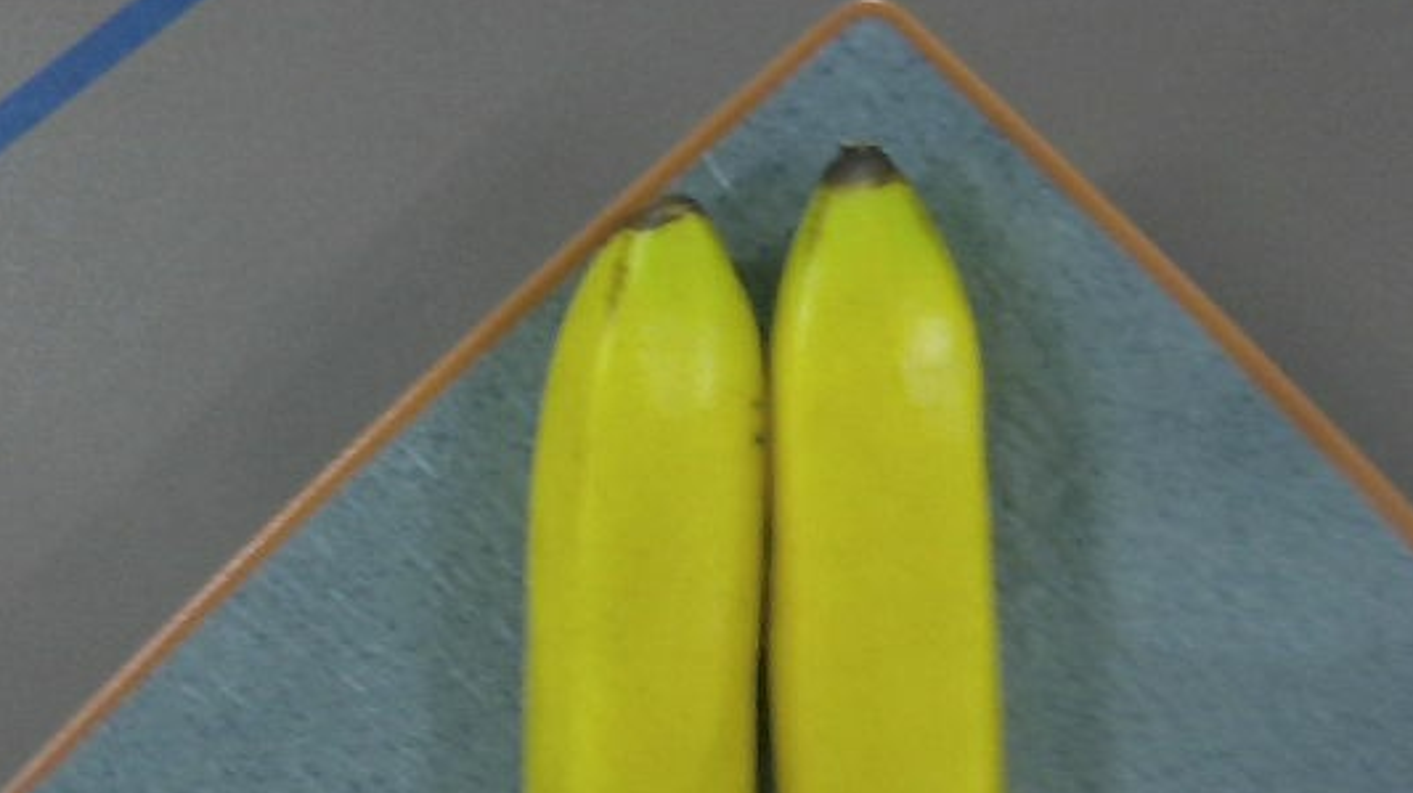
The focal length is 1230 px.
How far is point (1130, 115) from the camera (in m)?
0.262
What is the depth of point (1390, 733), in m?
0.198
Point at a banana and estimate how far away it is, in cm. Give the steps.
Location: (881, 637)
Opposite edges: (770, 630), (995, 614)
Apparent span = √((995 − 770)² + (630 − 614)²) = 226 px
True span ≈ 3.5 cm
Depth = focal length × true span / apparent span = 1230 × 3.5 / 226 = 19.0 cm
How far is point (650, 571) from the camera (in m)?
0.188
